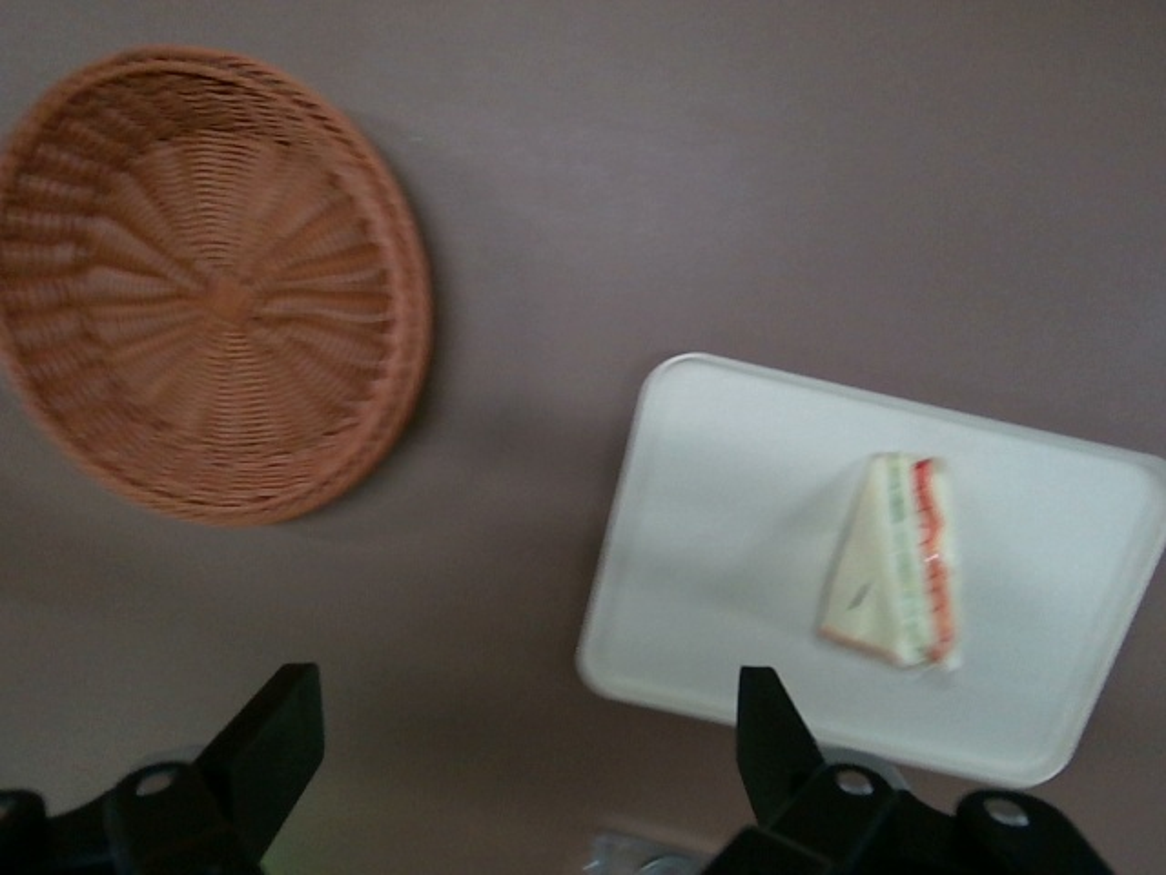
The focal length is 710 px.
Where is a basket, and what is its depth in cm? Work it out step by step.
Position in the image: (201, 274)
Endpoints: (216, 53), (216, 522)
Span in the image = 522 − 53 = 469 px
Real span ≈ 28.7 cm
Depth = focal length × real span / span in the image = 710 × 28.7 / 469 = 43.4 cm
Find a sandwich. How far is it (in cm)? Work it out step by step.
Position in the image: (893, 567)
Endpoints: (888, 662), (896, 452)
Span in the image = √((896 − 888)² + (662 − 452)²) = 210 px
Real span ≈ 14.2 cm
Depth = focal length × real span / span in the image = 710 × 14.2 / 210 = 48.0 cm
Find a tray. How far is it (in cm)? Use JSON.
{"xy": [727, 549], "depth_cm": 51.3}
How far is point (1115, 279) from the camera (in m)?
0.459
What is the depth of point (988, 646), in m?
0.520
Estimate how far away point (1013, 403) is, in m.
0.480
